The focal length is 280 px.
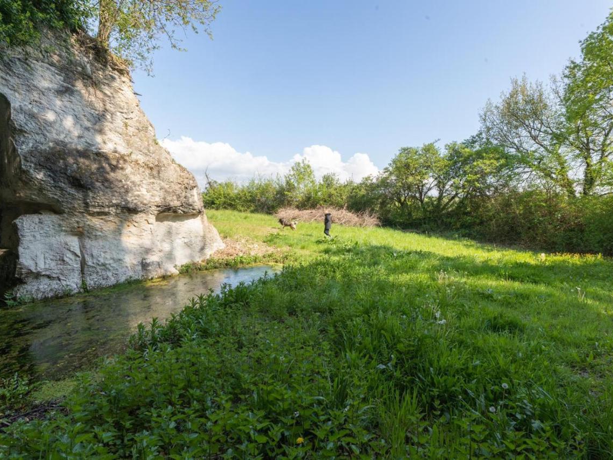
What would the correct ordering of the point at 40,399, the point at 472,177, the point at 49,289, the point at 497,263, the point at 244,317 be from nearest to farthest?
the point at 40,399, the point at 244,317, the point at 49,289, the point at 497,263, the point at 472,177

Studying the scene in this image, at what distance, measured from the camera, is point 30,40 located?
6663 mm

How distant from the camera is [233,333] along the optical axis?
4.06 meters

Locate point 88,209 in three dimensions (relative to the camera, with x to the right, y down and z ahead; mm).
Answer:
(-5544, -515, 7347)

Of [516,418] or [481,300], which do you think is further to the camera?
[481,300]

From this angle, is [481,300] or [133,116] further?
[133,116]

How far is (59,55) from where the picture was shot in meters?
7.51

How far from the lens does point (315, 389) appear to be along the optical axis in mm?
2434

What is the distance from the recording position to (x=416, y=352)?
3166 mm

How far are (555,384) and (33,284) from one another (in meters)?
9.24

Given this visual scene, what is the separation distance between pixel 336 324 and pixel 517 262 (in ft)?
25.3

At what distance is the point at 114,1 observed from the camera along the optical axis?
8.74 meters

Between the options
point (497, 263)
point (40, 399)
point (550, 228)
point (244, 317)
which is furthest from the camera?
point (550, 228)

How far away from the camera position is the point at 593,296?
18.1 ft

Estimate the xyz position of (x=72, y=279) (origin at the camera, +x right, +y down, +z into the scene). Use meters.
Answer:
(-5.70, 1.22, 7.04)

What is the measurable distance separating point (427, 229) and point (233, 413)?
23.9m

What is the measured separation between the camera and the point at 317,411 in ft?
7.01

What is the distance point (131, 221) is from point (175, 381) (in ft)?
23.5

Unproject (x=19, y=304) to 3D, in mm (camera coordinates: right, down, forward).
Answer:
(-6079, 1585, 6119)

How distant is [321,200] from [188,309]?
76.9ft

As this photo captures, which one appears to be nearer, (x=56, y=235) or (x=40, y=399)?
(x=40, y=399)

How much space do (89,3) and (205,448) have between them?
11.0 metres

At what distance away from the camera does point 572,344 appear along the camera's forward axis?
3519 mm
